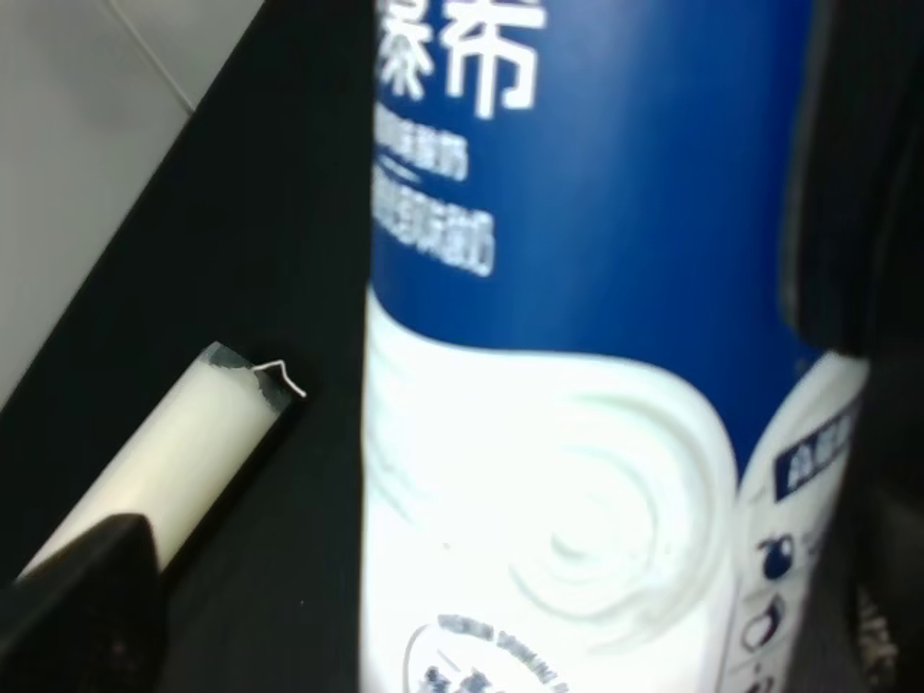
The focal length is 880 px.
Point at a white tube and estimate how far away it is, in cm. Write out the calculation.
Pixel: (173, 449)
Edge pixels: (122, 445), (207, 513)
Span in the image = sqrt((207 - 122)^2 + (513 - 445)^2) = 109 px
Physical span ≈ 4.9 cm
Distance = focal length * physical span / span in the image = 880 * 4.9 / 109 = 39.6 cm
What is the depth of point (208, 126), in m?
0.512
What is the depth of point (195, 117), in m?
0.517
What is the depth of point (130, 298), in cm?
48.7
